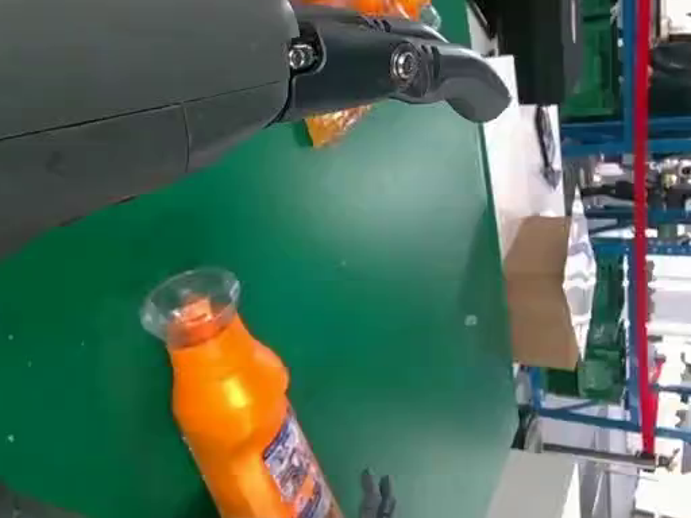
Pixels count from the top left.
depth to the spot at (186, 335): 0.349 m
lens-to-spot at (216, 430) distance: 0.357 m
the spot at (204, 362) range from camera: 0.353 m
